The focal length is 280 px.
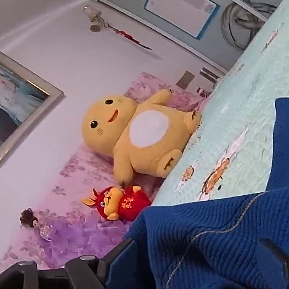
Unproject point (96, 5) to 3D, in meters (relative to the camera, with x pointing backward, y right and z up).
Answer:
(-2.644, -0.541, 1.406)

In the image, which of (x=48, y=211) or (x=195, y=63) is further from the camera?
(x=195, y=63)

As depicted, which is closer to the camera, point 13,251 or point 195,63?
point 13,251

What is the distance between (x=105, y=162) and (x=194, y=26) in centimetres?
158.0

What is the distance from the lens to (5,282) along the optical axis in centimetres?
7.5

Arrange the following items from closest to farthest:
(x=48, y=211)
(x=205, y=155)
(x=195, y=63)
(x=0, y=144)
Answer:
1. (x=205, y=155)
2. (x=48, y=211)
3. (x=0, y=144)
4. (x=195, y=63)

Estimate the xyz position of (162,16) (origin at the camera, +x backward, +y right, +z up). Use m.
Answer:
(-2.511, 0.126, 1.212)

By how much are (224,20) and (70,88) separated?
1397 mm

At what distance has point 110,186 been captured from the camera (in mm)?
1519

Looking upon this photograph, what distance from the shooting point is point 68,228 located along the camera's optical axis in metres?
1.295

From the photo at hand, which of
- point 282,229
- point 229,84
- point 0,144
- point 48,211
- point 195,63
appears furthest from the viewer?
point 195,63

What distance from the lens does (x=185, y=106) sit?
1.813m

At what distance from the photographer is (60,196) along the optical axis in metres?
1.456

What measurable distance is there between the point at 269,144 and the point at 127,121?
4.069 ft

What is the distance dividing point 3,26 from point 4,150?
1.267 m

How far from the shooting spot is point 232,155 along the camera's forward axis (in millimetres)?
450

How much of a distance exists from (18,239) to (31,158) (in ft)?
1.778

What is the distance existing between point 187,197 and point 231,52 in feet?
7.153

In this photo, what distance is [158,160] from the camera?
4.563ft

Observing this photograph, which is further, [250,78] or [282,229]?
[250,78]

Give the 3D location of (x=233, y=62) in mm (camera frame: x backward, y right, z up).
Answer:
(-2484, 795, 779)

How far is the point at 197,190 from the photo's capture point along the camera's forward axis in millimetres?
558

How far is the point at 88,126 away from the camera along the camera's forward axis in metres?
1.544
